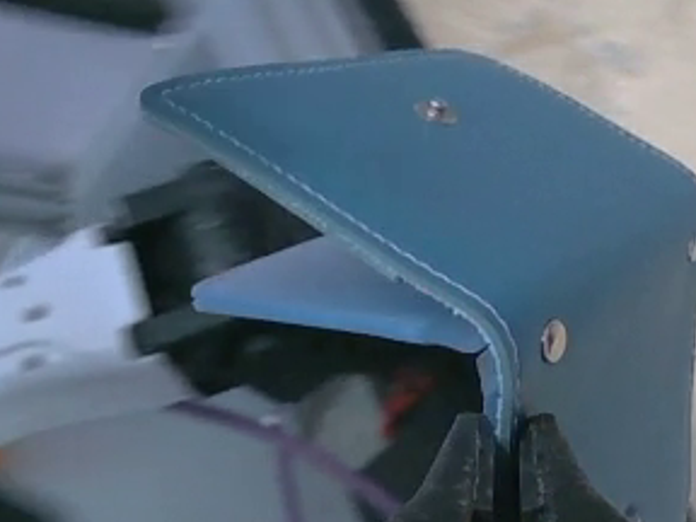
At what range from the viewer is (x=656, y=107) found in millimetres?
389

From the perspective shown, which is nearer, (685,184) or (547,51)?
(685,184)

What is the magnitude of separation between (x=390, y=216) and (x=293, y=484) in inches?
16.01

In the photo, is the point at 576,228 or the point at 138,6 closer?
the point at 138,6

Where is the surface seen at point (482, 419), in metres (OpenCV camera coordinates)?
(0.019, 0.023, 0.135)

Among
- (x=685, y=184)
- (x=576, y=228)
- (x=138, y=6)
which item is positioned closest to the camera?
(x=138, y=6)

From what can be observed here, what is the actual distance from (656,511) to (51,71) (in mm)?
564

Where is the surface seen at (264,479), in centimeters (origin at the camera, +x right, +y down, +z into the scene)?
(-4.7, 12.5, 55.2)

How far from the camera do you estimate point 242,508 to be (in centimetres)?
56.3

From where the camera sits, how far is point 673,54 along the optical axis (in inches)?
15.15

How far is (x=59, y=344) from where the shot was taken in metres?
0.366

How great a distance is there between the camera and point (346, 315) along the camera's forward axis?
0.492 ft

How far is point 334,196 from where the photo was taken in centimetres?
14.7

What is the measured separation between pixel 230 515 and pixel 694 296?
1.418 ft

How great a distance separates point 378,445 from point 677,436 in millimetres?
296

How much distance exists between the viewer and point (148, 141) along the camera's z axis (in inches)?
26.81

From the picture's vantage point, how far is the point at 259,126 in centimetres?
16.1

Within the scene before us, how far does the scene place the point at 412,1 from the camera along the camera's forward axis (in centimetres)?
50.5

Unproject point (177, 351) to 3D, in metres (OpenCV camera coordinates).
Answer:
(-0.061, 0.034, 0.362)

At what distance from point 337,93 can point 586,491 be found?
97 millimetres

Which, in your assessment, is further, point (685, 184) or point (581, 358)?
point (685, 184)

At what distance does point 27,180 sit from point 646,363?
63.3 cm

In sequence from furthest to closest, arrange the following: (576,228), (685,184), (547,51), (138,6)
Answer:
(547,51)
(685,184)
(576,228)
(138,6)
